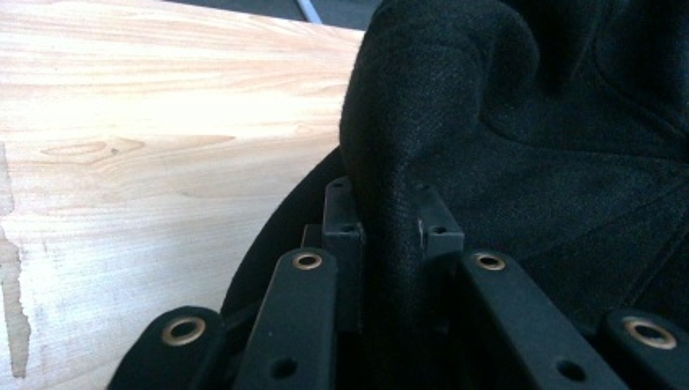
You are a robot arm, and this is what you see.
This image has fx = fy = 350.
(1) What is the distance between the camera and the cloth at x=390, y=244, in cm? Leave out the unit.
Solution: 8.0
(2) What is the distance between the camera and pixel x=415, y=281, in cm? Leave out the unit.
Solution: 7.7
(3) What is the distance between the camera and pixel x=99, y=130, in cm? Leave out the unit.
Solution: 26.1
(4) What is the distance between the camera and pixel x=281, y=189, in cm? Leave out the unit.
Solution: 30.6
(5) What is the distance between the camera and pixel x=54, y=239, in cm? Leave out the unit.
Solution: 21.0
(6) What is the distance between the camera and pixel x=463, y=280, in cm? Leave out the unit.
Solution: 7.1
